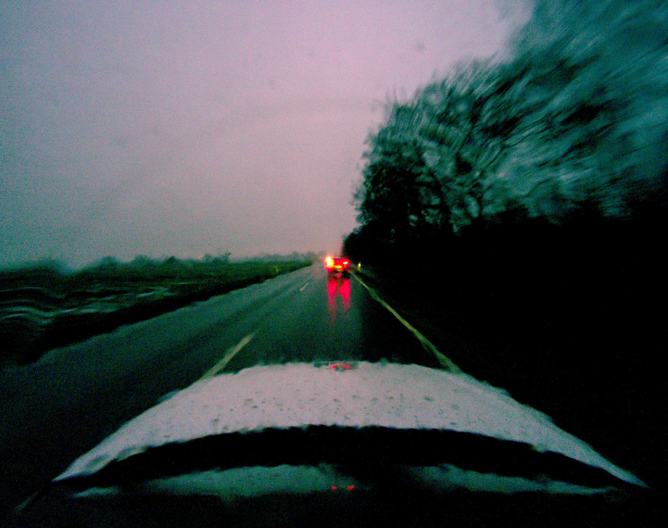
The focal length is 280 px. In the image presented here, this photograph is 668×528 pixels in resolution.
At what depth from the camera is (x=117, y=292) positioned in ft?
83.4

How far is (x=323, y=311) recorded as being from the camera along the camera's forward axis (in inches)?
303

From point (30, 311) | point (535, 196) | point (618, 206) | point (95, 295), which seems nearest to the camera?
point (618, 206)

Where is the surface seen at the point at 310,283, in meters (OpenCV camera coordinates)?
(-1.47, 1.15, 16.91)

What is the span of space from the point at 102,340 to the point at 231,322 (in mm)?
2664

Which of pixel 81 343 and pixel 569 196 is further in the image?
pixel 569 196

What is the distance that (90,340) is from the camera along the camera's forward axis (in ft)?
19.4

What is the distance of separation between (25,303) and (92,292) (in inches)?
209

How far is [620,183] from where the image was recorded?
7.22m

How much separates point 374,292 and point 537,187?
7.17 metres

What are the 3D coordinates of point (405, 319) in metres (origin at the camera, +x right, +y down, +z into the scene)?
(1.71, 1.31, 6.68)

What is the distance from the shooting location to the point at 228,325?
6555 millimetres

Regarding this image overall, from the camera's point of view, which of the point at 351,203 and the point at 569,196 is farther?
the point at 351,203

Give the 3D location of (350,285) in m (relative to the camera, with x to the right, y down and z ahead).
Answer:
(1.24, 1.65, 21.30)

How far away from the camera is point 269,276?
26.0 m

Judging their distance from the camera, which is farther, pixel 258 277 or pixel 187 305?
pixel 258 277

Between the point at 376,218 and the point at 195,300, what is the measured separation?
76.4 feet

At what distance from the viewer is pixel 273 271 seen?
93.3 feet

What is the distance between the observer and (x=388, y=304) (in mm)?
8765

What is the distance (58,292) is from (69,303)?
11.9 meters

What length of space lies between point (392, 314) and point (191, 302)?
28.8 ft

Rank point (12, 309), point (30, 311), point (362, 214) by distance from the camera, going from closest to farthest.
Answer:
point (30, 311)
point (12, 309)
point (362, 214)

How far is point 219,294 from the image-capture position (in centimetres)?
1405
